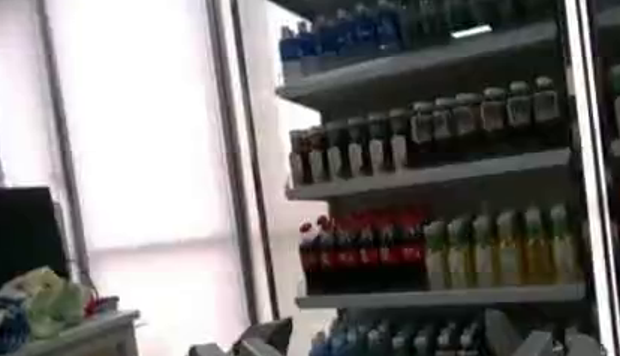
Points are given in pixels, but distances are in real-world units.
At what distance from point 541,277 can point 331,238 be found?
0.654m

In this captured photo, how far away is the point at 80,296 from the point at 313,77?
947mm

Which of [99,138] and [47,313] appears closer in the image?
[47,313]

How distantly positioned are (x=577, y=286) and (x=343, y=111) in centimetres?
107.0

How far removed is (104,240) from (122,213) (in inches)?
9.22

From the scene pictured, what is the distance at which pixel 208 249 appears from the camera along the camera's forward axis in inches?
105.61

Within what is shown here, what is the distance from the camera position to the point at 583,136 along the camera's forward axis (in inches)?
43.46

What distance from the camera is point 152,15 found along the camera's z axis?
2851 mm

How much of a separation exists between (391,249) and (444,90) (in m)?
0.587

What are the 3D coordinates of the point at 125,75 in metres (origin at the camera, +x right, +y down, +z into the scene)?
(-1.014, -0.561, 2.980)

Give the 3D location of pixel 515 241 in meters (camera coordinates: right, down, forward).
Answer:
(0.568, 0.173, 1.299)

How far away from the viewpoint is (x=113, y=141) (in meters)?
3.045

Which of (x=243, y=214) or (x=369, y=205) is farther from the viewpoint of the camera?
(x=243, y=214)

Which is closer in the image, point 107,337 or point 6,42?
point 107,337

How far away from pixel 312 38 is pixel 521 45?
678mm

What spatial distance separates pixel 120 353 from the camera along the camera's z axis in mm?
1499

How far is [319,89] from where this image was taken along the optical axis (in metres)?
1.628

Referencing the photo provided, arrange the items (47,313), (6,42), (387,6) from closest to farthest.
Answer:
(47,313), (387,6), (6,42)

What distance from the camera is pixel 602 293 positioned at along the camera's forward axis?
3.569ft

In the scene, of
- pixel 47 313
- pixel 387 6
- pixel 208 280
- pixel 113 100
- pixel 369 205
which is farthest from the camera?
pixel 113 100

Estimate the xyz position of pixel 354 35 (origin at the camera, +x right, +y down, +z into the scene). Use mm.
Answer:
(147, -455, 1631)

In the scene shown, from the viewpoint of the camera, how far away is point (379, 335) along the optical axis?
1.506 meters

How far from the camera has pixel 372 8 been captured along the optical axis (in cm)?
160.7
